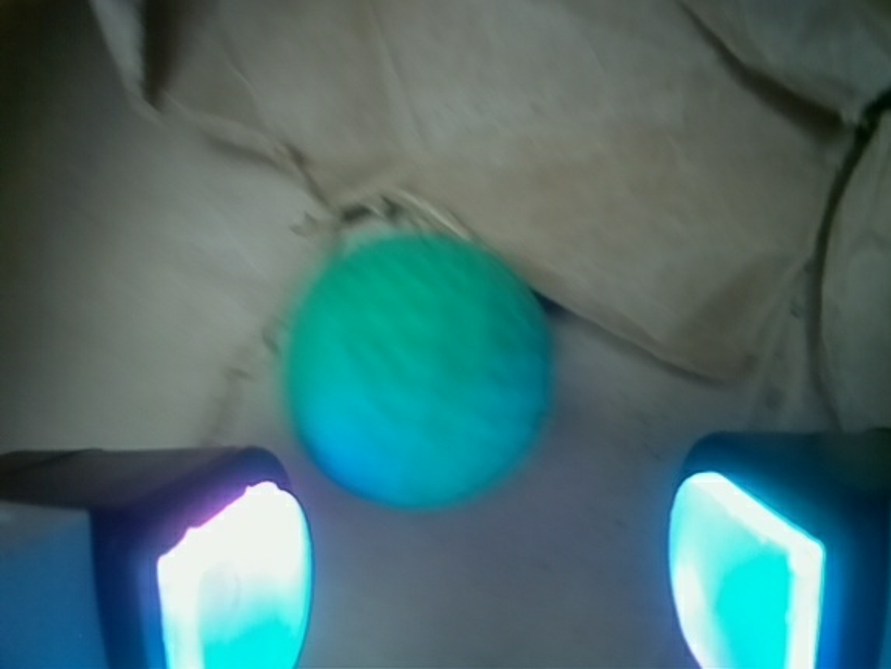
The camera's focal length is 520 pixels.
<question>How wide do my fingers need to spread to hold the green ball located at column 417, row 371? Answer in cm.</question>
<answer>3.5 cm</answer>
